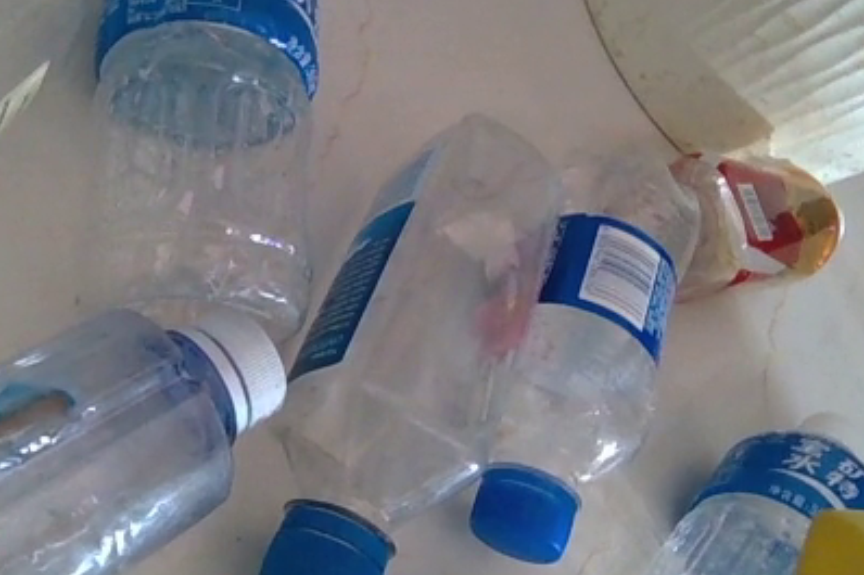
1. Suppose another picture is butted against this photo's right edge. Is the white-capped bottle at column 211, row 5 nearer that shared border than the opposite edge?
No.
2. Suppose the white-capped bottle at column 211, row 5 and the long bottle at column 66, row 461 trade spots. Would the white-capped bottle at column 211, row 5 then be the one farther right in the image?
No.
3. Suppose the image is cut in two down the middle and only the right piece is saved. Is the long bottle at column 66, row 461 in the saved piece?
No.
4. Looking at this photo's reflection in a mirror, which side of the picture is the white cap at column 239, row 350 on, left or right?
Right.
